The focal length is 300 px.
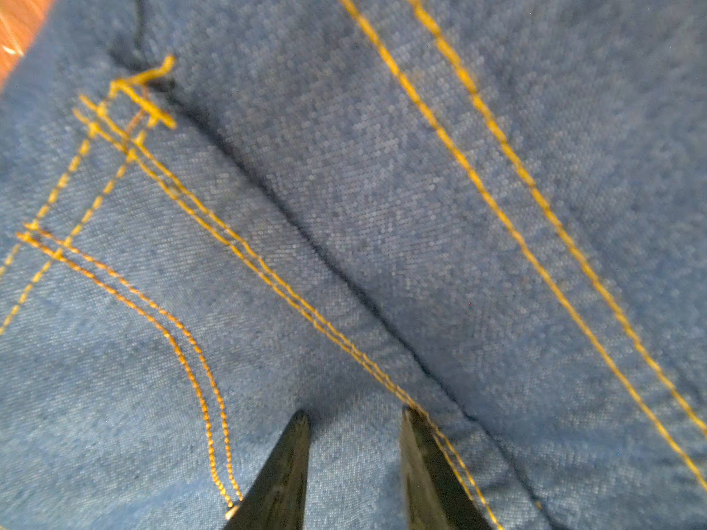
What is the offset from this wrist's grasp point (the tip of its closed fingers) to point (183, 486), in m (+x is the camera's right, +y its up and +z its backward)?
(-0.058, -0.022, -0.008)

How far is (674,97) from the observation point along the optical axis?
0.197 feet

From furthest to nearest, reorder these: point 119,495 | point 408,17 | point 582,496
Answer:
point 119,495 > point 582,496 > point 408,17

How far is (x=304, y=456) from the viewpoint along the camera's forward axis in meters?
0.081

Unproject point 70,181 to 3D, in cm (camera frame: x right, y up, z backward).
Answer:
(-7.4, 2.0, -7.7)

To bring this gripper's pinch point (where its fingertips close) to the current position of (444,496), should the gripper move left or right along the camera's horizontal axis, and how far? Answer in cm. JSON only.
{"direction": "right", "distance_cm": 1.9}

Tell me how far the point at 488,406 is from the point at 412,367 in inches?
0.95

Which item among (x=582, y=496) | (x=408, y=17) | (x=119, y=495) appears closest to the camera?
(x=408, y=17)

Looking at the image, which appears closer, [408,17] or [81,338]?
[408,17]

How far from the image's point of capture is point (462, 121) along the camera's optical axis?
6.6 centimetres

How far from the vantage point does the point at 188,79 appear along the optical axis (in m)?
0.069

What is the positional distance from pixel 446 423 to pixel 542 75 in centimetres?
8.6

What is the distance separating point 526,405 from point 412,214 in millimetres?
59

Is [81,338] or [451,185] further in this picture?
[81,338]

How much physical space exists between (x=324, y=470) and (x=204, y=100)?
0.341ft

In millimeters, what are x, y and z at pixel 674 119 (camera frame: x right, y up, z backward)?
(67, 29, -61)

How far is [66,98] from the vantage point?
2.83 inches

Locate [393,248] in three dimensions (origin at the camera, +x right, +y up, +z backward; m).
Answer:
(0.010, 0.004, -0.075)

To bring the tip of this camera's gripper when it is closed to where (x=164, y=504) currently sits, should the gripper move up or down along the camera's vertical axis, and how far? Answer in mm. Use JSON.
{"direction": "down", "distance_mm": 31}

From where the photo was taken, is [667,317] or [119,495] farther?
[119,495]

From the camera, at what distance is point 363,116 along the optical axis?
68mm

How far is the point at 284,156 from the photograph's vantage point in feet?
0.238

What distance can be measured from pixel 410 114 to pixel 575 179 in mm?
40

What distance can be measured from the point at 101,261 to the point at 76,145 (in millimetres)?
29

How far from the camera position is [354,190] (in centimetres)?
7.3

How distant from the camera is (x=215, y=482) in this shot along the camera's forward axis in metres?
0.102

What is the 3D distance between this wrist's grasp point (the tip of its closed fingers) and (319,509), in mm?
28
